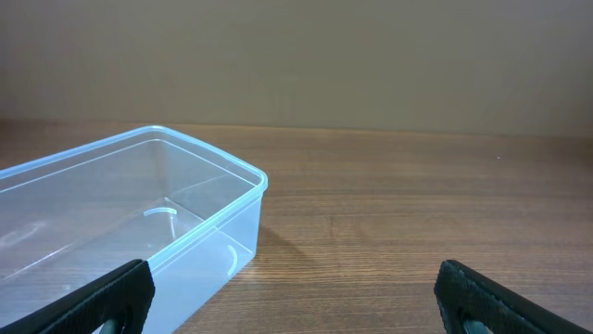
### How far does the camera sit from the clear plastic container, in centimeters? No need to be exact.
37 centimeters

